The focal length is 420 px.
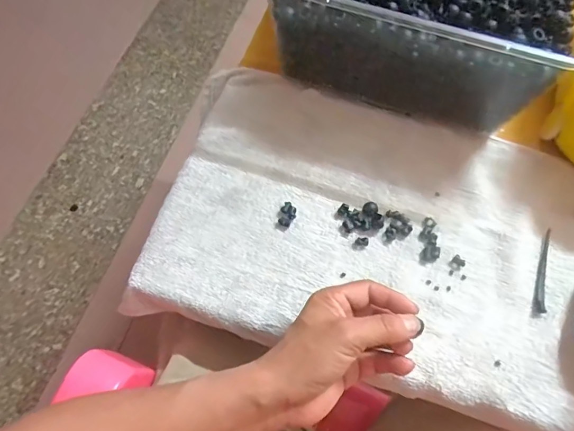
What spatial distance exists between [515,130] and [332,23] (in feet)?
0.889

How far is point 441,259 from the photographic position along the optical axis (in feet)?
1.380

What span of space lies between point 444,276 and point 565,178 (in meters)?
0.185

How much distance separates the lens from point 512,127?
1.679 feet

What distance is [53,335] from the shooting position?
2.773ft

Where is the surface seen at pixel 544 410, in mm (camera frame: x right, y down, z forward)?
(225, 170, 369)

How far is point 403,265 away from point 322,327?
144 millimetres

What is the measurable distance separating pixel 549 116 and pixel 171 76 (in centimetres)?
98.0

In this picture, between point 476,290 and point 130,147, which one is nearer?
point 476,290

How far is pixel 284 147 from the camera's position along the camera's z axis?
0.471m

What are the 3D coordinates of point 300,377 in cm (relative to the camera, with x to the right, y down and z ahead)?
(1.0, 11.4, 29.7)

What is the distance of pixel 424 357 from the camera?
38.1cm

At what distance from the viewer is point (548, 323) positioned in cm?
39.3

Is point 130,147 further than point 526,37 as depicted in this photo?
Yes

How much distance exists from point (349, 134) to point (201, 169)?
0.172 m

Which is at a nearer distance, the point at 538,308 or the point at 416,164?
the point at 538,308

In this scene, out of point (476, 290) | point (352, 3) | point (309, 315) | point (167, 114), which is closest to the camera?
point (309, 315)

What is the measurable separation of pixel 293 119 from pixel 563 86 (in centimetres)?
30.0

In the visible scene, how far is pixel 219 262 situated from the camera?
41.1 cm

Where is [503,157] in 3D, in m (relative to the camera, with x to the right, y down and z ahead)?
(0.241, -0.064, 0.469)

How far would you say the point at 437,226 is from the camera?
43.6cm

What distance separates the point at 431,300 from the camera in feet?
1.322

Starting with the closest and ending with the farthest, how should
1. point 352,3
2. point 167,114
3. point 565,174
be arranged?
point 352,3
point 565,174
point 167,114
